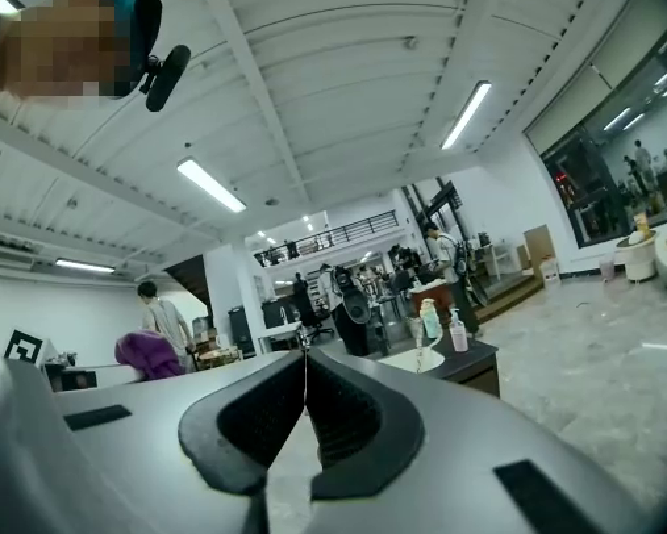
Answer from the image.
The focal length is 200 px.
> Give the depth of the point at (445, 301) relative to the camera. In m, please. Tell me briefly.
The depth is 3.03 metres.
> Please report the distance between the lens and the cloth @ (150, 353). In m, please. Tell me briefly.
Roughly 0.16 metres from the viewpoint.
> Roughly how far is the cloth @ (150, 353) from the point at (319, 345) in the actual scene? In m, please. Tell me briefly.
Around 3.70 metres, point to point.
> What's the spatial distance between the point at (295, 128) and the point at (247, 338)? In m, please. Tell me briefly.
The distance is about 3.65 metres.
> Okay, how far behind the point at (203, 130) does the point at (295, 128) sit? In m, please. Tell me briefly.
It's 0.44 metres deeper.
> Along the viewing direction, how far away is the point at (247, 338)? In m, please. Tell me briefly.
Depth: 3.59 metres.
